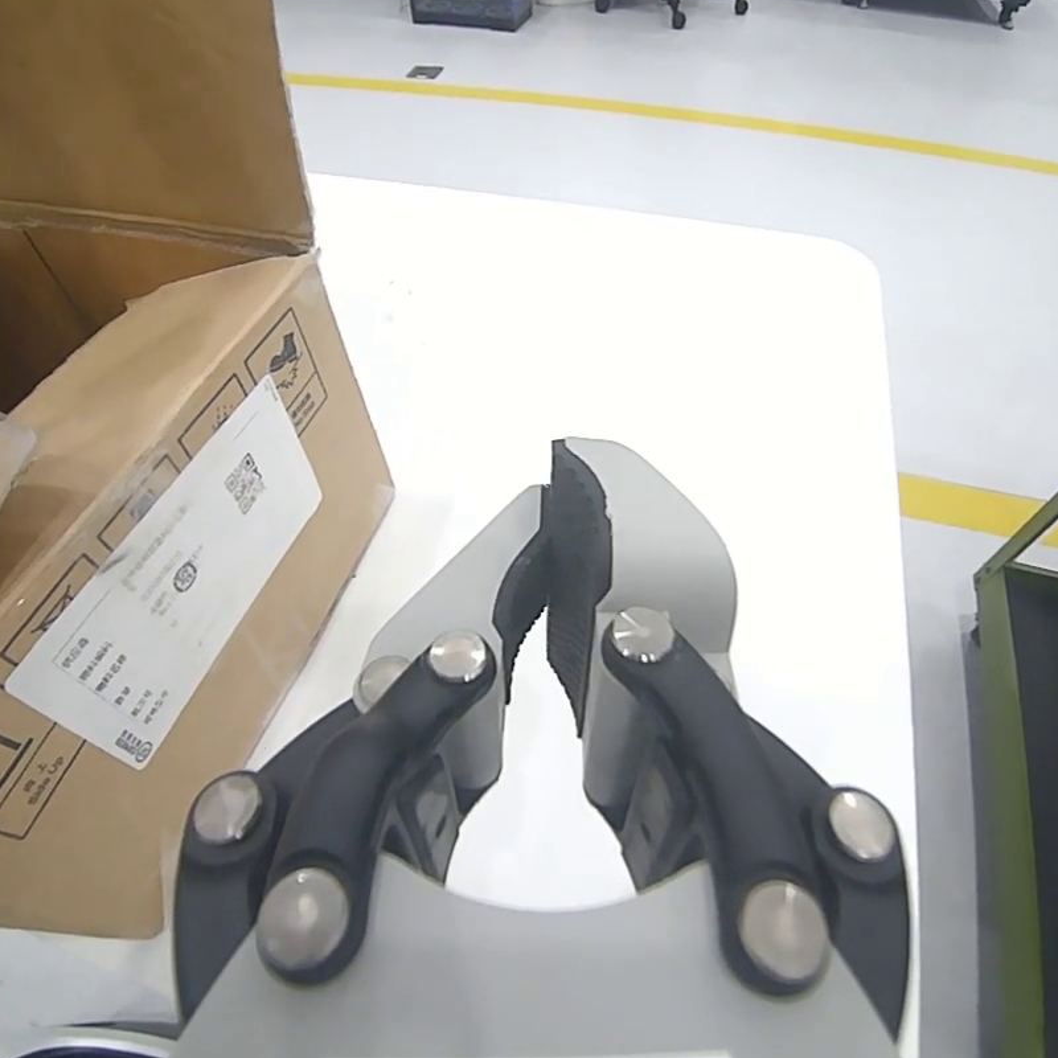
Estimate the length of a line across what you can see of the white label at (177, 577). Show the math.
True size ≈ 13.1 cm
Endpoints: (71, 731), (288, 418)
Size in the image = √((288 − 71)² + (731 − 418)²) = 381 px
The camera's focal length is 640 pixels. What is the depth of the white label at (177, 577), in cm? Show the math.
Distance from the camera = focal length × true size / size in the image = 640 × 13.1 / 381 = 22.0 cm
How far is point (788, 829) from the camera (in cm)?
6.5
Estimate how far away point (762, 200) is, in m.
1.728
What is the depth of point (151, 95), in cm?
21.9
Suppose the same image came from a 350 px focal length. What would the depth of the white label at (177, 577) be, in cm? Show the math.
Distance from the camera = focal length × true size / size in the image = 350 × 13.1 / 381 = 12.0 cm
